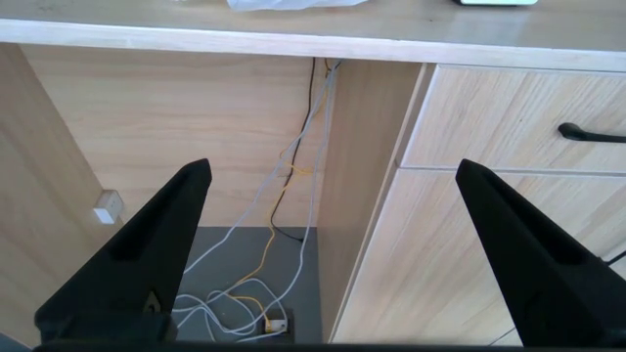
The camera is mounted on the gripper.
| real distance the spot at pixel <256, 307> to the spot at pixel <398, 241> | 691 millimetres |
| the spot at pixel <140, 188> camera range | 1088 millimetres |
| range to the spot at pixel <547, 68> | 296 millimetres |
